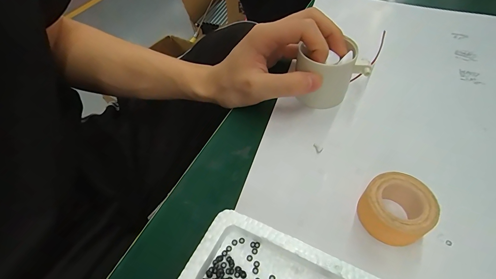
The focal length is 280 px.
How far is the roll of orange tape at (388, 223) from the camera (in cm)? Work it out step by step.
Edges: (356, 208), (440, 208)
Physical size ≈ 5.9 cm
Apparent size = 440 - 356 = 84 px
Distance from the camera = focal length × physical size / apparent size = 280 × 5.9 / 84 = 19.7 cm
